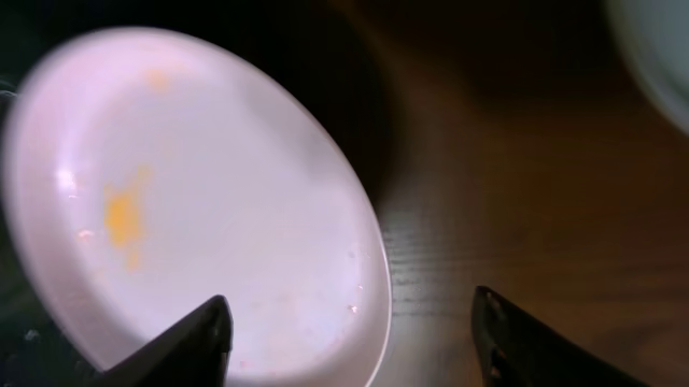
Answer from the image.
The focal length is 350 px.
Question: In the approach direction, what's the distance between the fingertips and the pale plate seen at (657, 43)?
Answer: It's 63 millimeters.

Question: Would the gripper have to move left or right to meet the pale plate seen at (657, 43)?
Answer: Hmm, right.

